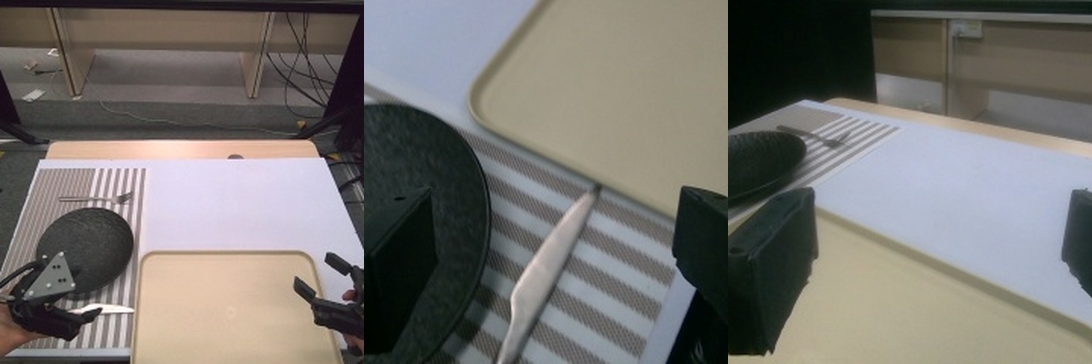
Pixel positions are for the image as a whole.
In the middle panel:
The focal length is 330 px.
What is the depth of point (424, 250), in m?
0.089
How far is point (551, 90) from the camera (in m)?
0.270
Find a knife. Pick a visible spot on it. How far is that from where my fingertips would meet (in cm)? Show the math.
Where the fingertips would meet: pixel (557, 203), depth ≈ 11.4 cm
Knife: pixel (542, 273), depth ≈ 21.3 cm
Ahead = object depth − fingertip depth = 21.3 − 11.4 = 9.9 cm
Right of the fingertips ≈ -0.1 cm
Down from the fingertips ≈ 5.2 cm
Straight-line distance = √(ahead² + right² + down²) = √(9.9² + (-0.1)² + 5.2²) = 11.2 cm
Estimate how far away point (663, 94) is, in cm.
25.3
